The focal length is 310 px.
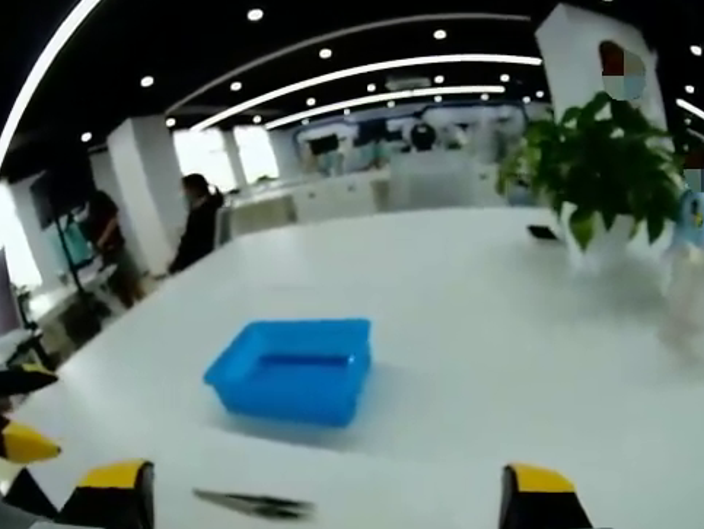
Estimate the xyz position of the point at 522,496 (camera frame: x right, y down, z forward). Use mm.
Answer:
(54, 66, 63)

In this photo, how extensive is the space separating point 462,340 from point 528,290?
0.594 feet

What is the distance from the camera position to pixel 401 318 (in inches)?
17.62

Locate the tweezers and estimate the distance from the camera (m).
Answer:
(251,502), 0.196 m

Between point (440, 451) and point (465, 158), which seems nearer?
point (440, 451)

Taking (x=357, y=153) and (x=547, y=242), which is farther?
(x=357, y=153)

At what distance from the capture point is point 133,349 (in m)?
0.501

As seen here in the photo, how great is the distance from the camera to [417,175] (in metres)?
1.615

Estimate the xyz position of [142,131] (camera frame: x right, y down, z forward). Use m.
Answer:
(-2.484, -1.780, 2.930)

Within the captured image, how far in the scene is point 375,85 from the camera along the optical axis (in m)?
4.816

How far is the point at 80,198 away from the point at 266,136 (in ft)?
15.122

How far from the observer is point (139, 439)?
27.1cm

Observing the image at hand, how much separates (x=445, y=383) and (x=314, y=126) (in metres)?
5.660

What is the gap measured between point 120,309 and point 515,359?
258.0 cm

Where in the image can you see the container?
[293,367]

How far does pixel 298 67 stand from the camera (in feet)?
12.538

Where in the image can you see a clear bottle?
(685,287)

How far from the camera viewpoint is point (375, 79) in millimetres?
4753

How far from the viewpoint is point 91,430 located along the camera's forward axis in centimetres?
28.2

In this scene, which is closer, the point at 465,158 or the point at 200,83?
the point at 465,158
